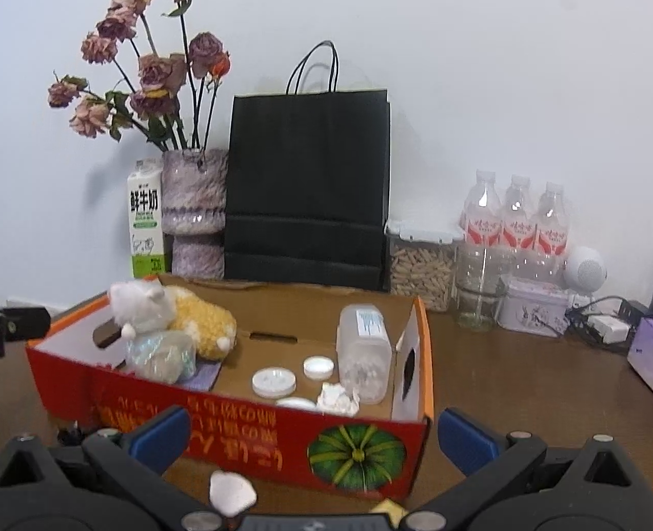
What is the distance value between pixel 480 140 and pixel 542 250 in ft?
0.691

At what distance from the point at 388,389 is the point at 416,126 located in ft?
1.509

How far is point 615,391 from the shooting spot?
0.339 m

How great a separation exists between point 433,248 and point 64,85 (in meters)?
0.716

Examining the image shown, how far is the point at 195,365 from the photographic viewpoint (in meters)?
0.358

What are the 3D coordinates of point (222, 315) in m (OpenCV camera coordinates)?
(-0.105, 0.049, 0.374)

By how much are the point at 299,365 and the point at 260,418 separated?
18.2 cm

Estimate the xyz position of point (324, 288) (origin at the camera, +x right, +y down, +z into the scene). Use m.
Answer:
(-0.002, 0.026, 0.426)

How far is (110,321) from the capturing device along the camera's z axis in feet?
1.187

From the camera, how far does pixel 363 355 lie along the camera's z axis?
0.314 meters

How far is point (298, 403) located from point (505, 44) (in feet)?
2.162

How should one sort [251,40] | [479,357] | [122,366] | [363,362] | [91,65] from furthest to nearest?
[91,65]
[251,40]
[479,357]
[122,366]
[363,362]

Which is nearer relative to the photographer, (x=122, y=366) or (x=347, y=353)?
(x=347, y=353)

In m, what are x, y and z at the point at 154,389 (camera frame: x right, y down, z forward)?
(-0.112, 0.078, 0.220)

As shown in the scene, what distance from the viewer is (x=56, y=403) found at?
0.257 metres

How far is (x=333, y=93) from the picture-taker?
1.757 feet

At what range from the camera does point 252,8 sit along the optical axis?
2.048ft

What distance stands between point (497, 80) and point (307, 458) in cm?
64.5

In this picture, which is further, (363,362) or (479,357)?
(479,357)

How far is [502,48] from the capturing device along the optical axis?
543mm

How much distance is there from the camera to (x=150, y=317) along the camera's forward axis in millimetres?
320

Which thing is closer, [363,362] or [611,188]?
[363,362]

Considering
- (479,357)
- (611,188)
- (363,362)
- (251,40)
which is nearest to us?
(363,362)
